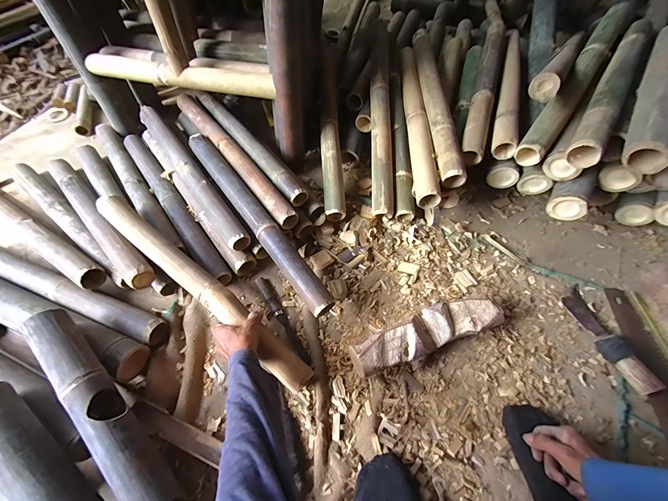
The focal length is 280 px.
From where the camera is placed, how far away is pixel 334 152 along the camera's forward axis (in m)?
0.80

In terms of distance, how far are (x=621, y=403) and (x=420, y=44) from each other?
1076 mm

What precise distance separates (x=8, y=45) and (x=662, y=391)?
10.272 ft

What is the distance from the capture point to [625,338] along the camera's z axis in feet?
1.94

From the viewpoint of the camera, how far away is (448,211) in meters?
0.79

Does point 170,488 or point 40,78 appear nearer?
point 170,488

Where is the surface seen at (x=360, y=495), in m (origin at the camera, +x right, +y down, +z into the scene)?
(0.046, 0.416, 0.479)

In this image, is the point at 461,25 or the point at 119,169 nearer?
the point at 119,169

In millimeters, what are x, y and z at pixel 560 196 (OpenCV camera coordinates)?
(522, -125, 651)

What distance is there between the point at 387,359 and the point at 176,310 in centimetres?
49.5

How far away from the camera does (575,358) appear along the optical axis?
0.59 m

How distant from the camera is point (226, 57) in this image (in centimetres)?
81.9

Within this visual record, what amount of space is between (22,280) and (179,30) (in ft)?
2.40

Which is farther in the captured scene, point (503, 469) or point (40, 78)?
point (40, 78)

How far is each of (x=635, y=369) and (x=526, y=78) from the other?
85.0 cm

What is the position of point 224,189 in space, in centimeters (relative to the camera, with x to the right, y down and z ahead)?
(-29.0, -16.3, 74.5)

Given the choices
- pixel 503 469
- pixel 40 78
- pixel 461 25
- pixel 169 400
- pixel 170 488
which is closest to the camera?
pixel 170 488

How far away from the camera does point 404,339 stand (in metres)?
0.57

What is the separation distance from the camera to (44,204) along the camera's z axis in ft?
2.55

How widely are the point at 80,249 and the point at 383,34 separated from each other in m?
1.05

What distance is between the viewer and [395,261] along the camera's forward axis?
0.72 m

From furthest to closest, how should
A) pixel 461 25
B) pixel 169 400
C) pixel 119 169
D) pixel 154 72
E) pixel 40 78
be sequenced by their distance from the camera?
pixel 40 78 > pixel 461 25 > pixel 119 169 > pixel 154 72 > pixel 169 400

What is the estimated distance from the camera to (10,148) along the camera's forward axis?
1.02 meters
